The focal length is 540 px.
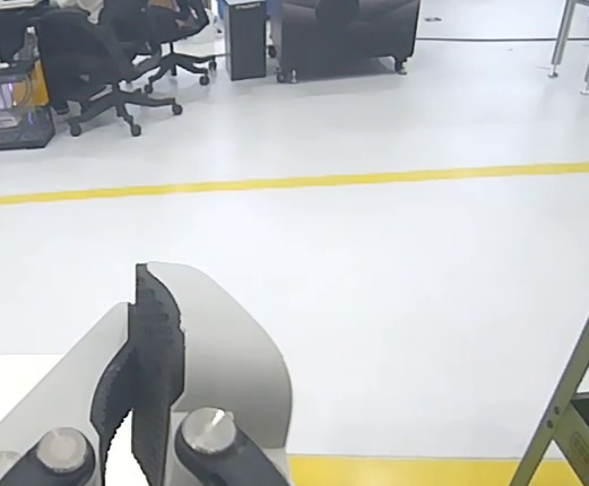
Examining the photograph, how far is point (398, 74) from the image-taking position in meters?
3.612

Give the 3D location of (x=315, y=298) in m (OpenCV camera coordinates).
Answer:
(0.050, 0.176, 1.721)

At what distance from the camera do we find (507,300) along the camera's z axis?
1.749 meters

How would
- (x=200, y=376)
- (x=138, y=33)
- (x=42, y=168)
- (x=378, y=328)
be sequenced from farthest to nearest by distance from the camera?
(x=138, y=33) > (x=42, y=168) > (x=378, y=328) > (x=200, y=376)

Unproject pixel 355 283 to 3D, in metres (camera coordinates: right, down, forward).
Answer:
(0.172, 0.132, 1.796)

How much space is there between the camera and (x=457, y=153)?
263.5 cm

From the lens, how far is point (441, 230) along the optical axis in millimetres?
2080

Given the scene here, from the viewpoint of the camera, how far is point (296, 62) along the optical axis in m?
3.403

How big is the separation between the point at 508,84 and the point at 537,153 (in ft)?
2.997

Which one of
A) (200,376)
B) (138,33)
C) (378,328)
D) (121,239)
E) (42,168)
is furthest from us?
(138,33)

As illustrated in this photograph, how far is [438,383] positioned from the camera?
144.7cm

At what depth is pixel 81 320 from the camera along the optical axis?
62.15 inches

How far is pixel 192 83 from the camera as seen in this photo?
3658mm

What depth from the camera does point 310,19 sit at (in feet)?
10.660

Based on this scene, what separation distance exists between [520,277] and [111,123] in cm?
224.0

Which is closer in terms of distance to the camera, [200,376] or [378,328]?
[200,376]

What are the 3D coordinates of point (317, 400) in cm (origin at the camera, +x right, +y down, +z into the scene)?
(4.9, 39.4, 137.2)

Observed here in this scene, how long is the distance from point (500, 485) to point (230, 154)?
187.0 cm

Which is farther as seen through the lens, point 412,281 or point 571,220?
point 571,220

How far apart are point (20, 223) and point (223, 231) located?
85.3 cm

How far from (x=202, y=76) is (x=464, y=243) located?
2295 millimetres

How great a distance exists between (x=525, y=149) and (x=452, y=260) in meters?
0.970

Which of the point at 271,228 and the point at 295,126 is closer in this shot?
the point at 271,228
